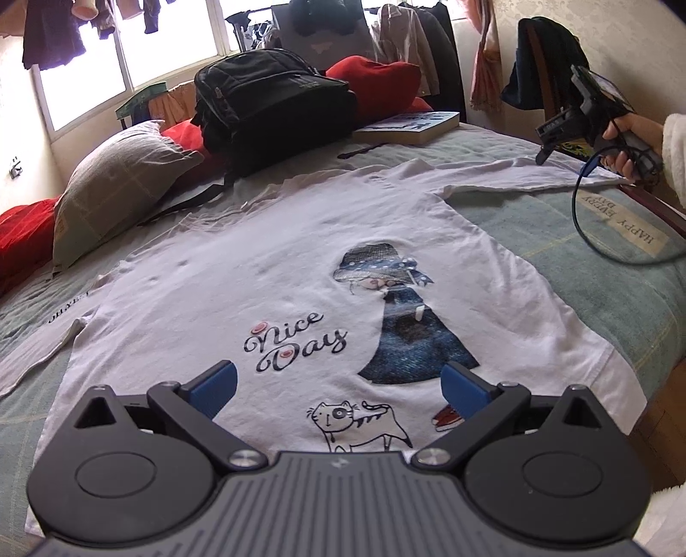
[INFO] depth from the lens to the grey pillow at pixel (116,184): 563 mm
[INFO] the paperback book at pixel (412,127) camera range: 646 mm
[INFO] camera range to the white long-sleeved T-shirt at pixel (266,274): 300 mm
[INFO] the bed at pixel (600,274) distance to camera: 219 mm
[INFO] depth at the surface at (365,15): 1478 mm
